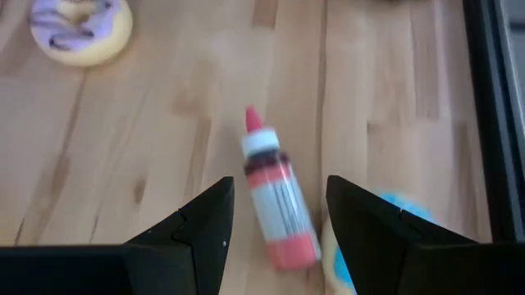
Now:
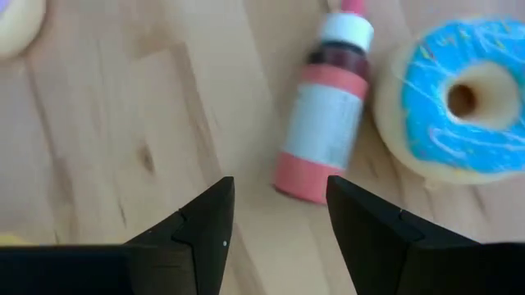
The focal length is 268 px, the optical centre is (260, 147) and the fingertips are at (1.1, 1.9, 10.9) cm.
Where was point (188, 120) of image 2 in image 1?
[187, 175]
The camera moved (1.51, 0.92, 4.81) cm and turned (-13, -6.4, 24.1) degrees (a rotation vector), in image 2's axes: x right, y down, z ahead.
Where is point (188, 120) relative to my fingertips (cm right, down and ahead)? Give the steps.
Match in image 1: (187, 175)
Lens distortion: small
Without the rotation = (187, 175) rotated by (13, 6.4, -24.1) degrees = (223, 136)
Shift in x = 223 − 188 = 35 px
Pixels from centre = 223 − 260 = -37 px
Depth = (focal length × move right − pixels from centre × move ahead) ÷ shift = (268 × 1.51 − (-37) × 4.81) ÷ 35 = (404.68 − (-177.97)) ÷ 35 = 582.65 ÷ 35 = 16.6 cm
Right of the camera = (x − centre x) × depth ÷ focal length = (188 − 260) × 16.6 ÷ 268 = -4.5 cm
Down from the camera = (y − centre y) × depth ÷ focal length = (120 − 147) × 16.6 ÷ 268 = -1.7 cm
Offset = (right, down, depth) − fingertips = (-4.5, -1.7, 16.6) − (1.1, 1.9, 10.9) = (-5.6, -3.6, 5.7) cm
Between the fingers? no
